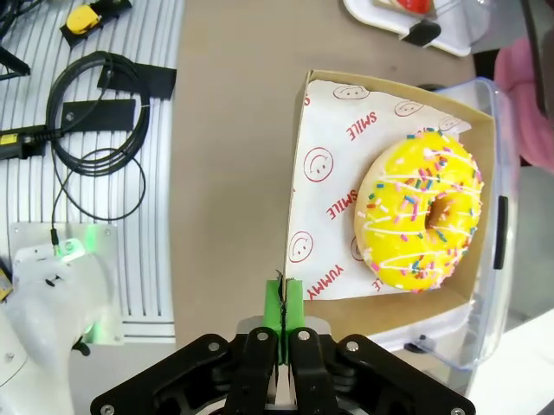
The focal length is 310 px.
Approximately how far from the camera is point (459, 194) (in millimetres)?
173

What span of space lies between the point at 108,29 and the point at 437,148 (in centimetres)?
62.9

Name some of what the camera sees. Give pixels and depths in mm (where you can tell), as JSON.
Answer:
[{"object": "yellow donut", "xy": [424, 212]}, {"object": "printed paper liner", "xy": [333, 173], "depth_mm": 182}, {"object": "cardboard tray", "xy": [389, 314]}]

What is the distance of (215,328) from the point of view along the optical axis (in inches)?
17.29

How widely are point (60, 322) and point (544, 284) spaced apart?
3274mm

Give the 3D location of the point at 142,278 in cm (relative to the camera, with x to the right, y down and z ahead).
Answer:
(-25.3, 12.1, 54.4)

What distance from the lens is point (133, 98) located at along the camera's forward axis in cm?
50.1

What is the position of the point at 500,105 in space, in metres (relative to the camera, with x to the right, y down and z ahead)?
(0.301, -0.146, 0.329)

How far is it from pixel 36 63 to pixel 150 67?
259 millimetres

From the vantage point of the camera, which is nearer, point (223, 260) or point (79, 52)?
point (223, 260)

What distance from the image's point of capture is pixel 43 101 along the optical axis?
459 mm

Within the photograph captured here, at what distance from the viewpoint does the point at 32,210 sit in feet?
1.538

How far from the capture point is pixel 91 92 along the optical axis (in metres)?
0.484

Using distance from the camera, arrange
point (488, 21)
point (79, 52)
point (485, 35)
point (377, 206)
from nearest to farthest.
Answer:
point (377, 206), point (488, 21), point (485, 35), point (79, 52)

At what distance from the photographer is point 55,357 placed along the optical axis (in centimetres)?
27.8

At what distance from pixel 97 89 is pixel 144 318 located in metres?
0.446

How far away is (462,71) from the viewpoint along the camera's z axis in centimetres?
53.2

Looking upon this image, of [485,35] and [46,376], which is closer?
[46,376]
